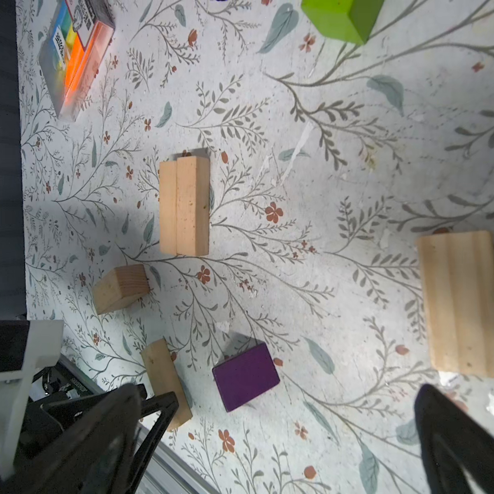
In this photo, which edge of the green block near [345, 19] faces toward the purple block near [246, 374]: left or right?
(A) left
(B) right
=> A
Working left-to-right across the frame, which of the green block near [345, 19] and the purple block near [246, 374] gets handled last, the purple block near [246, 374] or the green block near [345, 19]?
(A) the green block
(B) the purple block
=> A
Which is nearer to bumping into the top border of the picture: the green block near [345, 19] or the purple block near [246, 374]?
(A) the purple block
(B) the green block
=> B
